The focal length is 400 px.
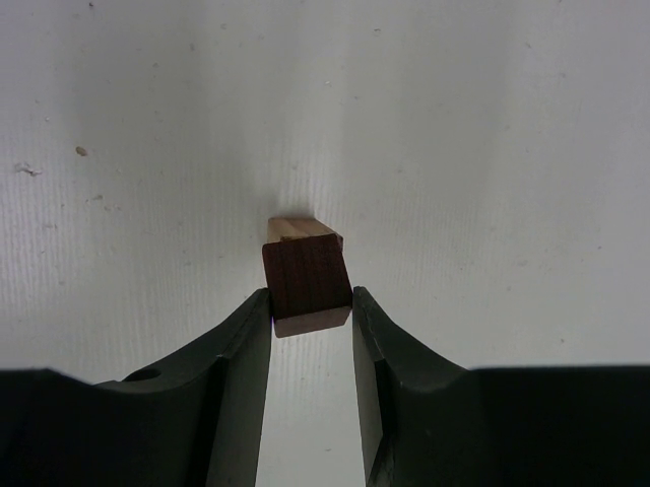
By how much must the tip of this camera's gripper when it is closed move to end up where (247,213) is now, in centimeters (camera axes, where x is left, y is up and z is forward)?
(4.0, 3.8, 8.1)

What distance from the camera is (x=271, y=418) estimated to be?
26.1cm

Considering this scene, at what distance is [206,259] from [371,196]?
10.4 centimetres

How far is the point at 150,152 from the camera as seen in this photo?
211 millimetres

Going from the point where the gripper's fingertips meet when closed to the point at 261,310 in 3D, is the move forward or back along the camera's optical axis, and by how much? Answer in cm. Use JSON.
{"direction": "back", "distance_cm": 2.5}

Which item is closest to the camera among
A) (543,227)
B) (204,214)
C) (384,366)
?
(384,366)

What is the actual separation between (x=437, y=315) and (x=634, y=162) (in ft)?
0.598

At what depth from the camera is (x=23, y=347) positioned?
21.7 cm

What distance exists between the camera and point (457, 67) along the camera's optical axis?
241 mm

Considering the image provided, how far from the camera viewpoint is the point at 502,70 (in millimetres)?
248

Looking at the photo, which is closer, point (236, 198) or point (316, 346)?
point (236, 198)

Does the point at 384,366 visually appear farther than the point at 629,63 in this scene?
No

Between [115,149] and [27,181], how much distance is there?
0.148ft

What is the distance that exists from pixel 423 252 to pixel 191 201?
0.146m

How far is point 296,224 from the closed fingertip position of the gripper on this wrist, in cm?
7.7

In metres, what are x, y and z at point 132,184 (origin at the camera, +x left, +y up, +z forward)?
(0.104, 0.033, 0.213)

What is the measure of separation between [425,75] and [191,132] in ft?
0.457

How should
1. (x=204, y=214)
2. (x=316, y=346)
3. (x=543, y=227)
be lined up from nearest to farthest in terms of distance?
(x=204, y=214)
(x=316, y=346)
(x=543, y=227)

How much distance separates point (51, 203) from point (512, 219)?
0.911ft

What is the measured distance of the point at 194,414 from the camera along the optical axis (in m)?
0.064

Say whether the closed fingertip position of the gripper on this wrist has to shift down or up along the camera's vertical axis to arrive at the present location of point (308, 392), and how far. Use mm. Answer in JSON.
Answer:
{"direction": "down", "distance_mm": 77}

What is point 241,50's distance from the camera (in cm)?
21.1

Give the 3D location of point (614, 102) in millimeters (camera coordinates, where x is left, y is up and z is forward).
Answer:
(-198, 99, 273)

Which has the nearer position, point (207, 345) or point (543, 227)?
point (207, 345)

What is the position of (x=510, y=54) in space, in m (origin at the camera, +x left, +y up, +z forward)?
(-0.114, 0.120, 0.248)

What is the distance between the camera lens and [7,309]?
0.692 feet

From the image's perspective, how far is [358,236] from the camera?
0.817ft
